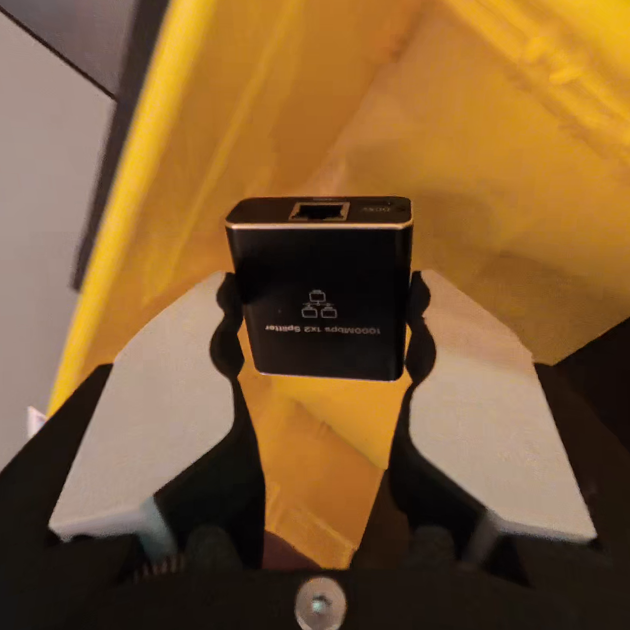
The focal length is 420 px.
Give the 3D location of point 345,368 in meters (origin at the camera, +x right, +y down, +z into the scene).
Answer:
(0.010, 0.018, 0.140)

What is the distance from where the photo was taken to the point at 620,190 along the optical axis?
0.456 feet

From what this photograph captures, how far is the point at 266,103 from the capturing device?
0.103 meters

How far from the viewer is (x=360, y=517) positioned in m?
0.224

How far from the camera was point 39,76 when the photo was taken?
0.204 metres

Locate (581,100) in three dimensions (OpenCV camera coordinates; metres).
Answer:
(0.054, -0.043, 0.084)

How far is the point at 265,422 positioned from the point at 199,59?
19.0 cm

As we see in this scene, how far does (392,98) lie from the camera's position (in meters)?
0.152

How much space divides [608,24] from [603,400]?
13.0 cm

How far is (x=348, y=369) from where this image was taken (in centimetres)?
14.1

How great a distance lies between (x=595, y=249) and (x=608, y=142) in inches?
2.29

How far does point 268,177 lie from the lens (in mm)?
140

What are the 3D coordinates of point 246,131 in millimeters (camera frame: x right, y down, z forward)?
(-17, -45, 105)

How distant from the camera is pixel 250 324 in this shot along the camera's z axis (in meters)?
0.138

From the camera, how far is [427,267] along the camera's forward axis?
179mm

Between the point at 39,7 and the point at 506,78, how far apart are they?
0.197m
